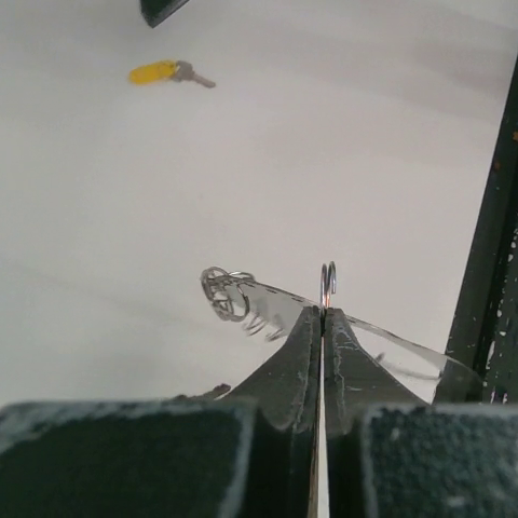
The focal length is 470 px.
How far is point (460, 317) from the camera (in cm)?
40.2
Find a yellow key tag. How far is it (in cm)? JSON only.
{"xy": [159, 70], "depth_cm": 48.5}
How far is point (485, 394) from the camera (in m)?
0.373
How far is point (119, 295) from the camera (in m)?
0.400
